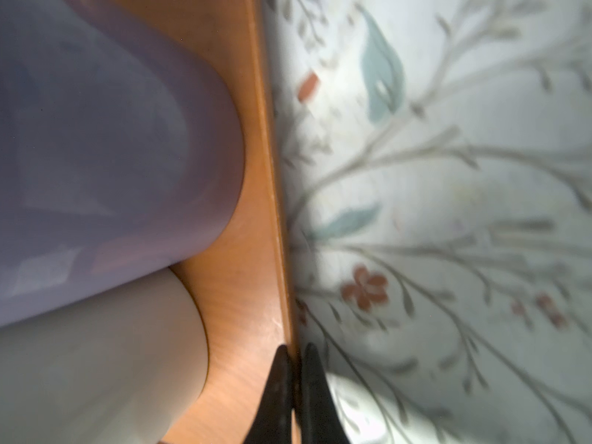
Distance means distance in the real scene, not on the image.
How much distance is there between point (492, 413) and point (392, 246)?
56 millimetres

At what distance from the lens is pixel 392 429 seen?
9.1 cm

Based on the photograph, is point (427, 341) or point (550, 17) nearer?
point (550, 17)

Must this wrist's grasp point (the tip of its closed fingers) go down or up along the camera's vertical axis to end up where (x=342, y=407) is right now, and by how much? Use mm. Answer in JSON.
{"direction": "down", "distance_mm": 19}

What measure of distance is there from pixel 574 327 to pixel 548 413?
26 millimetres

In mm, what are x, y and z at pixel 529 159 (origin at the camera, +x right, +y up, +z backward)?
(63, 16, -66)

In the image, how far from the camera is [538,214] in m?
0.067

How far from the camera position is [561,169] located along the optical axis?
0.064 metres

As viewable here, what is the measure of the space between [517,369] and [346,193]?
71mm

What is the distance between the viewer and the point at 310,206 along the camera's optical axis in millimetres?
90

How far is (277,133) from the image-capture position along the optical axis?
9.1 cm

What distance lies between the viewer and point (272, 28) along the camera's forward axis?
0.086 meters

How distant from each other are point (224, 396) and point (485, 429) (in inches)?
3.92

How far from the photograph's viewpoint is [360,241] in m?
0.086

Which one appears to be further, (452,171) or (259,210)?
(259,210)

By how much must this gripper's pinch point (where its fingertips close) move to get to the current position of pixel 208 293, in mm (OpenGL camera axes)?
(-37, 20, -13)

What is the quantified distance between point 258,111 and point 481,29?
69mm

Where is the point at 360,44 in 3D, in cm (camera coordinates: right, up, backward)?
(2.0, 5.2, -7.6)

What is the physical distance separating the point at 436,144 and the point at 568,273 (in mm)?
47

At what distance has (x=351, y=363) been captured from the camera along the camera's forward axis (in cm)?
9.3

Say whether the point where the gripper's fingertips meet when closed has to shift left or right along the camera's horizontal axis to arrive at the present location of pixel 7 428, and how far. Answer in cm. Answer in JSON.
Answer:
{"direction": "left", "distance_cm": 6.9}

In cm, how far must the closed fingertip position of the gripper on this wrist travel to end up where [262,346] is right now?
1.5

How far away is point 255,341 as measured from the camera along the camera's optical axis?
0.339 ft

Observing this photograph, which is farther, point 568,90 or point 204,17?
point 204,17

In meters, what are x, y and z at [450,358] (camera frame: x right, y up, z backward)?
(0.050, -0.041, -0.081)
